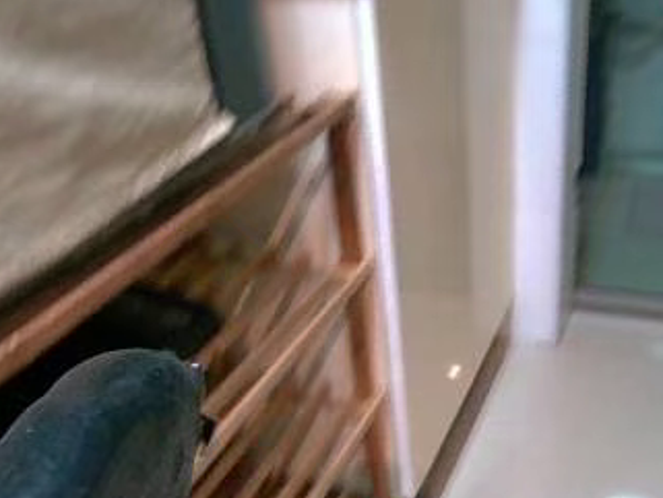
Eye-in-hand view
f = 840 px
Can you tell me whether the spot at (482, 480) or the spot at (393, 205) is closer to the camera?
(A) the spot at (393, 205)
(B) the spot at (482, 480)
A
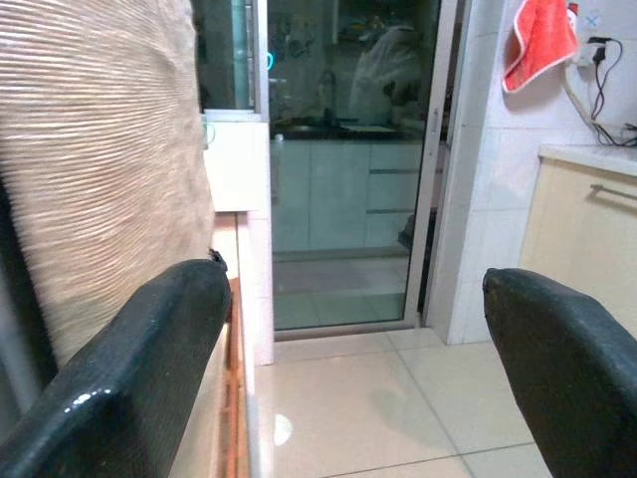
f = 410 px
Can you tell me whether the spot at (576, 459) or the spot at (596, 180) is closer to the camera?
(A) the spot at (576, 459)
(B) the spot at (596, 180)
A
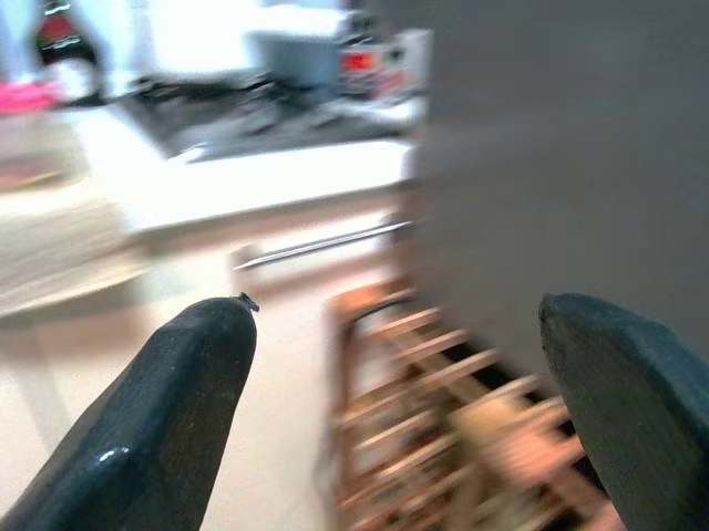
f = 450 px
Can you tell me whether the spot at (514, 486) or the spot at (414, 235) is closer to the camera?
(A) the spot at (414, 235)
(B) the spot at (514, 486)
B
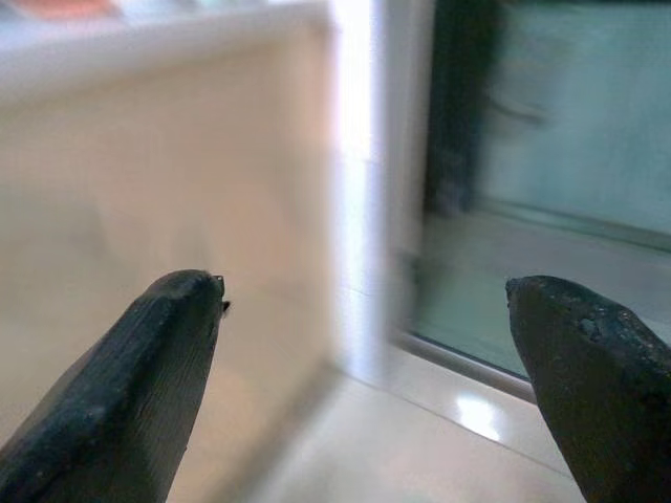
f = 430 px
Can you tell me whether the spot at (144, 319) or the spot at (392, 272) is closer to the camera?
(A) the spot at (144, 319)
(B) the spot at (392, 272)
A
